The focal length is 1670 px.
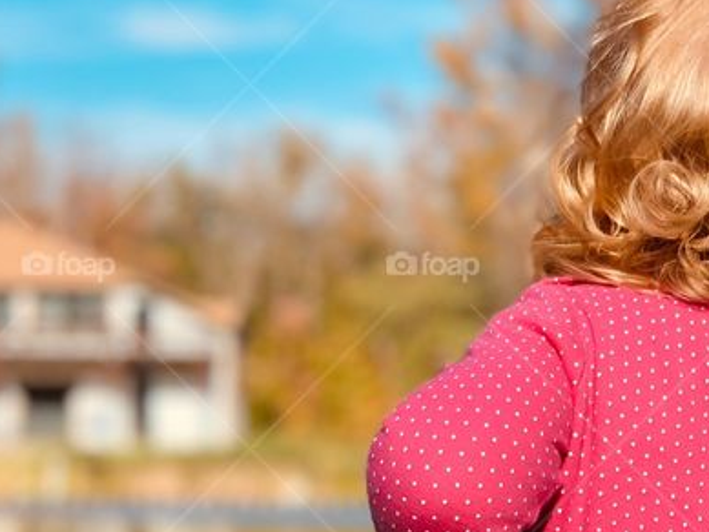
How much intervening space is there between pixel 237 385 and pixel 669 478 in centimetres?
2484

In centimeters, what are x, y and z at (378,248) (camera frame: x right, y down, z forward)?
(38, -27, 2640)

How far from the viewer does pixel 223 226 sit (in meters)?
29.7

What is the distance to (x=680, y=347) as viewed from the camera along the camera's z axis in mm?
1274

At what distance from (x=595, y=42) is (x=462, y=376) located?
0.38m

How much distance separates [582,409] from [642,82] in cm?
28

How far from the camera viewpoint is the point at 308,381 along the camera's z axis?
24150mm

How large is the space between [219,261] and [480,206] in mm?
11542

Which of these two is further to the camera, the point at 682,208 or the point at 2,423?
the point at 2,423

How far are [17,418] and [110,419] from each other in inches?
61.8

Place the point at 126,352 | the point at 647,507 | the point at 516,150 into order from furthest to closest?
1. the point at 126,352
2. the point at 516,150
3. the point at 647,507

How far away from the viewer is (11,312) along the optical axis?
27.4 m

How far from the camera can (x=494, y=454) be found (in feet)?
3.84

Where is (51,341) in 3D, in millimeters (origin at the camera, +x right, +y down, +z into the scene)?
(-4891, 1227, 27052)

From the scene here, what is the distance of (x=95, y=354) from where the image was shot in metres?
26.9

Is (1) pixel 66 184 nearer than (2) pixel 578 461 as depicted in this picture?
No

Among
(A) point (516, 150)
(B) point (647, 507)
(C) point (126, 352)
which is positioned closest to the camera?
(B) point (647, 507)

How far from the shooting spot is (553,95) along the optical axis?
19.3 metres

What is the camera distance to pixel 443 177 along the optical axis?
19.9 meters

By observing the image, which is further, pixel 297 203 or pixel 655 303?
pixel 297 203

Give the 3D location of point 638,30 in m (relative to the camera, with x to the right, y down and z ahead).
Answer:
(0.23, -0.19, 1.36)

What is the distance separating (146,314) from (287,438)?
19.2ft

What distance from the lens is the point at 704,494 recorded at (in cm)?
125
